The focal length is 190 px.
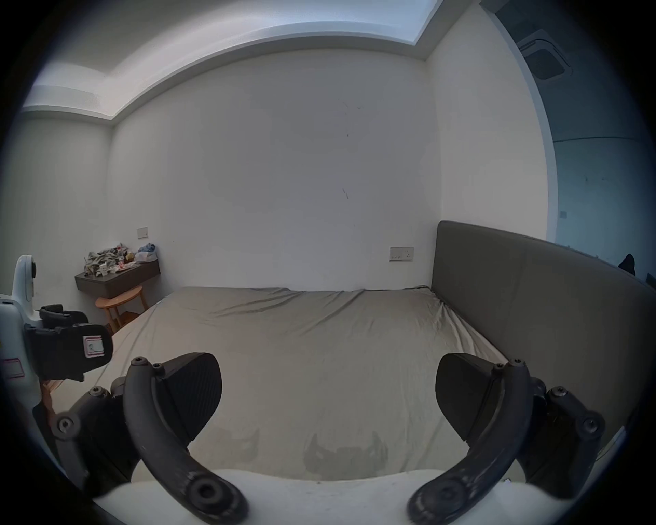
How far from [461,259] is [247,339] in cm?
118.1

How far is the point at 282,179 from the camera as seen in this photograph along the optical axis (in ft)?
3.804

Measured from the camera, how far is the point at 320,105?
3.323 ft

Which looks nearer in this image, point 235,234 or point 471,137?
point 471,137

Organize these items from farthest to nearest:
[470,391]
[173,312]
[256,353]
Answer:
[173,312] > [256,353] > [470,391]

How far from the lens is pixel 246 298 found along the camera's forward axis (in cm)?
119.1

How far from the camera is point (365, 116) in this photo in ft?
3.388

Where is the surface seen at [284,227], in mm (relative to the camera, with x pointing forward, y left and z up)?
(1244, 286, 232)

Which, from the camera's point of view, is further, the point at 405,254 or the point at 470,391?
the point at 405,254

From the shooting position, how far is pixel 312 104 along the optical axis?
3.318ft

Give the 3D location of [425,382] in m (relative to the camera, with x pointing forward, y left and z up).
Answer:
(0.544, -0.341, -0.419)

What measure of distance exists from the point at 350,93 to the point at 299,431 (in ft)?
5.669

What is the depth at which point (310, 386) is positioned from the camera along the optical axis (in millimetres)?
571

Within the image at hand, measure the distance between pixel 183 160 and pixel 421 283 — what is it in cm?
205.6

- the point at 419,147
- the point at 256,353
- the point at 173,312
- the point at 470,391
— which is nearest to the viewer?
the point at 470,391

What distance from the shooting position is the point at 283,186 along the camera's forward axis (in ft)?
3.841

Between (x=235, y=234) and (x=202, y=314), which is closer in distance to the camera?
(x=202, y=314)

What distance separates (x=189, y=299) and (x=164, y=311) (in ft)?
0.713

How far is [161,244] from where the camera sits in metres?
1.254

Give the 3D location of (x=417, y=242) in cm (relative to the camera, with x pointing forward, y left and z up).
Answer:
(126.1, -62.1, 14.4)

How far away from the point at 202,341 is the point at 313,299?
69.5cm

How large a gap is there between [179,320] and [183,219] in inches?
31.05

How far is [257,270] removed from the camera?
52.07 inches
